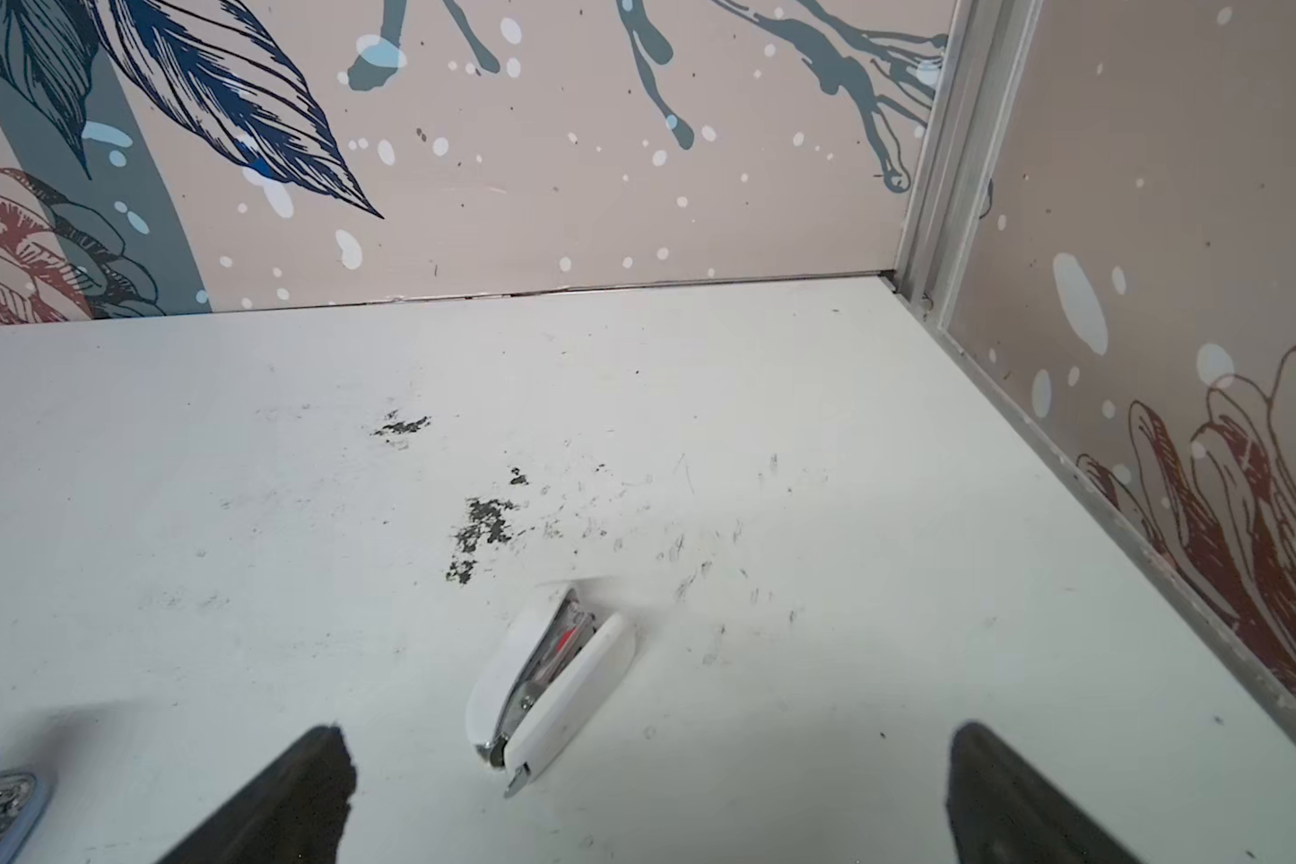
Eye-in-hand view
[request] Teleop here, how wide is the stapler located at (557, 666) so I can set the jaws?
[reply] 37 mm
